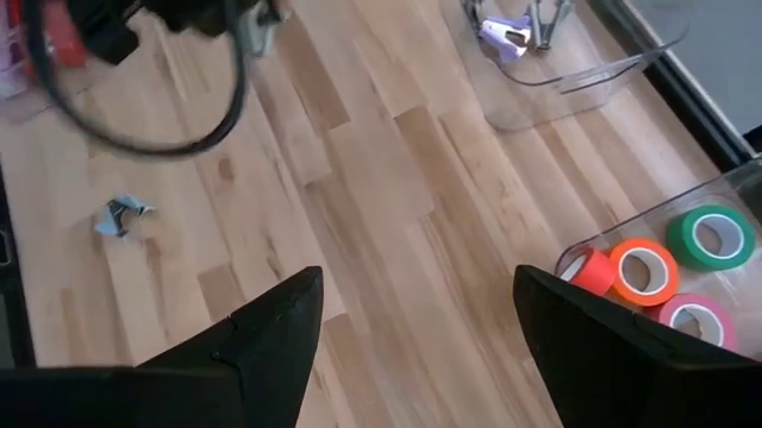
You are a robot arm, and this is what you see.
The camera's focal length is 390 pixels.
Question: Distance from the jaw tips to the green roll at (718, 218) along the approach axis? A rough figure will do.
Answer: 237 millimeters

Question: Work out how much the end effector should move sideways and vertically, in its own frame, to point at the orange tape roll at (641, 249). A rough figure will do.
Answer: Right 223 millimeters; down 99 millimeters

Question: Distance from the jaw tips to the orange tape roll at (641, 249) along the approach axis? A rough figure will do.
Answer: 224 millimeters

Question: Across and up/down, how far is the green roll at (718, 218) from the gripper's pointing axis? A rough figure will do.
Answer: Right 298 millimeters; down 73 millimeters

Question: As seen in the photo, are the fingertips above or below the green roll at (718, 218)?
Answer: Below

